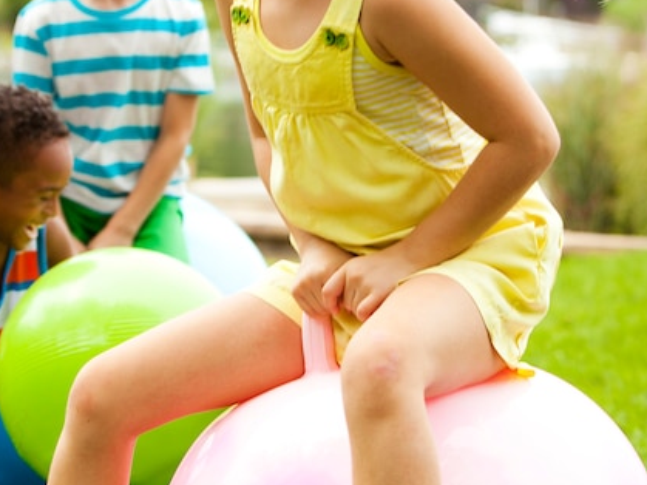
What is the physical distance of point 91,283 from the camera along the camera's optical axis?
12.4ft

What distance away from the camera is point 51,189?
3885mm

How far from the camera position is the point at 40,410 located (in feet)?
12.1

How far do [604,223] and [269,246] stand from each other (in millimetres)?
3740

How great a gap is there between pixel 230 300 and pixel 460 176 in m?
0.50

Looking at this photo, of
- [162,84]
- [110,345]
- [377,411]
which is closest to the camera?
[377,411]

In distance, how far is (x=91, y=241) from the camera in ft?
15.4

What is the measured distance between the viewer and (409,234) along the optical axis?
9.19ft

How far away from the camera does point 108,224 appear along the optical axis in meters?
4.62

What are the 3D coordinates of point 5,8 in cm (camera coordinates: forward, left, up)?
(5246, 1096, 806)

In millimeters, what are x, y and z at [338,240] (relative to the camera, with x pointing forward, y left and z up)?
(2907, -29, 4)

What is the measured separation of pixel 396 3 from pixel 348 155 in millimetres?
317

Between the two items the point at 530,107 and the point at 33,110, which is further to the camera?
the point at 33,110

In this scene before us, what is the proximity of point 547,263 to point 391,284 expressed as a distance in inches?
13.3

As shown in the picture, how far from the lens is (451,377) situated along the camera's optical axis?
8.70 ft

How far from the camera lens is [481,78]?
268 centimetres

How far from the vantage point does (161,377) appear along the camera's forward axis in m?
2.83

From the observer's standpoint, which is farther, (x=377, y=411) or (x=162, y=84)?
(x=162, y=84)

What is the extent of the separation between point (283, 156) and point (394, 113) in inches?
10.0

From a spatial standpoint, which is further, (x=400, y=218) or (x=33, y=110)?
(x=33, y=110)

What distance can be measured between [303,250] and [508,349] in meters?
0.45

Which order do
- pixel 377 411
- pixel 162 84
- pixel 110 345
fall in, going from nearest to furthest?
pixel 377 411, pixel 110 345, pixel 162 84

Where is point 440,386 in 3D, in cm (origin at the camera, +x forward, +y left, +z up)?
(264, -20, -25)
